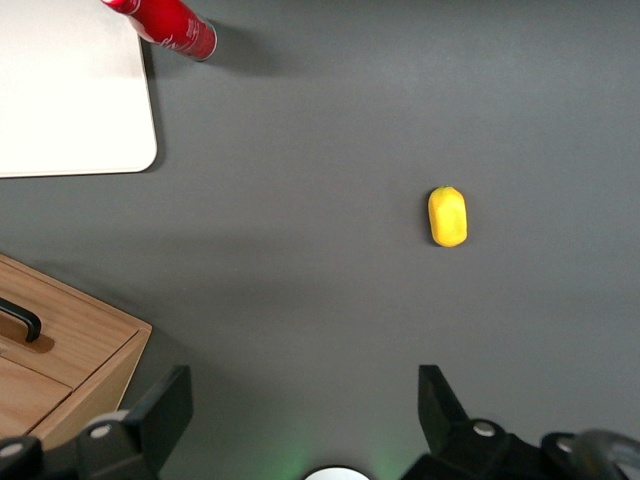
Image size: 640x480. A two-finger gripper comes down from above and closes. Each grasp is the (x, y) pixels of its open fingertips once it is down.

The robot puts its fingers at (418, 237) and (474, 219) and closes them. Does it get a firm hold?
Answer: Yes

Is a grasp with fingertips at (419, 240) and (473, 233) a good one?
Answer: Yes

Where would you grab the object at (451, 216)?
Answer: [[421, 219], [467, 212]]

